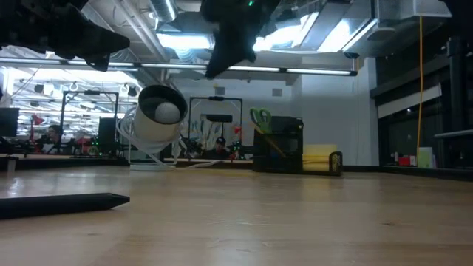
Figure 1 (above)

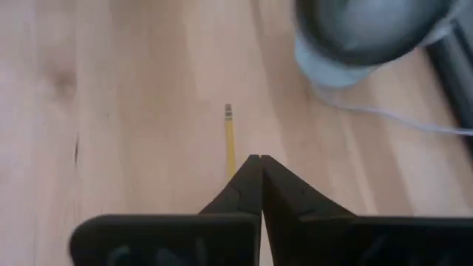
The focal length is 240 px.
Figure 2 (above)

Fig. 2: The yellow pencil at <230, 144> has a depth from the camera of 28.0 cm.
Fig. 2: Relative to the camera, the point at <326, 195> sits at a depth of 27.6 cm.
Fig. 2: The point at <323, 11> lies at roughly 22.3 cm from the camera.
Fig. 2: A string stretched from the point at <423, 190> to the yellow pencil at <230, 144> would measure 24.0 cm.
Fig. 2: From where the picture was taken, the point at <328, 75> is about 30.7 cm away.
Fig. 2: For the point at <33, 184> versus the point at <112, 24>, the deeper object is the point at <112, 24>.
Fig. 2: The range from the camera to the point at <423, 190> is 28.7 cm.
